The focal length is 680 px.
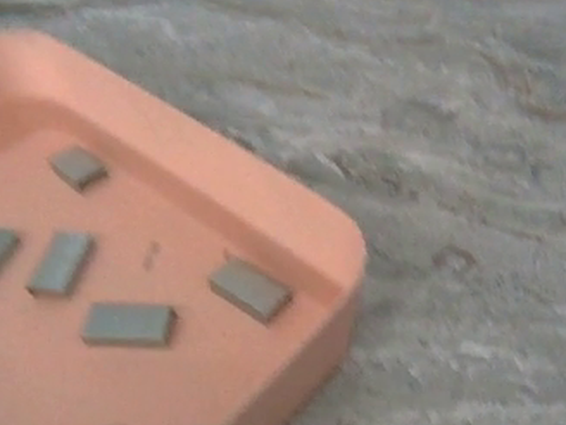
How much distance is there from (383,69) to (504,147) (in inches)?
2.78

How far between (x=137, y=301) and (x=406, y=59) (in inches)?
6.51

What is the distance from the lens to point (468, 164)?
25.9 cm

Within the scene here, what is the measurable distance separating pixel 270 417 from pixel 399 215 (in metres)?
0.100

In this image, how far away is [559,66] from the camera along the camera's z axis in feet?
0.969

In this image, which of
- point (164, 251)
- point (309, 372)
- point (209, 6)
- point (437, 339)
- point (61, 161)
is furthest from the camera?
point (209, 6)

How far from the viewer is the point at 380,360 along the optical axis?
205 millimetres

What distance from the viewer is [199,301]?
0.739 feet

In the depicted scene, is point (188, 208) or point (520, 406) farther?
point (188, 208)

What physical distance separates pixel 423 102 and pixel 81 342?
0.543ft

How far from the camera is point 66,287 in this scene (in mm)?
230

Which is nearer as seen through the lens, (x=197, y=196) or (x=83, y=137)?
(x=197, y=196)

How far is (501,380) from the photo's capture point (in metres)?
0.196

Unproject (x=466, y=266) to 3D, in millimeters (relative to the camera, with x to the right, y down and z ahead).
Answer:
(63, 19, 226)

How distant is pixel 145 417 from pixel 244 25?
206 mm

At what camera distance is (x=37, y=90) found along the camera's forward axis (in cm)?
27.9

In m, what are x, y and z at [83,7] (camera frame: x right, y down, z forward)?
(-0.098, -0.102, 0.360)

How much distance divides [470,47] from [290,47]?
84 mm

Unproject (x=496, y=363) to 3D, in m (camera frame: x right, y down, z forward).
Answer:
(0.066, 0.047, 0.200)

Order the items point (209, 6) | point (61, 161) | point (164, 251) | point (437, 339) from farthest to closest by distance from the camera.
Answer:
point (209, 6) → point (61, 161) → point (164, 251) → point (437, 339)

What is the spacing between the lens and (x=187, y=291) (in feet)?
0.749

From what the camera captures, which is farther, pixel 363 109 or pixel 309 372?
pixel 363 109

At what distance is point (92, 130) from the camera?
0.276 metres
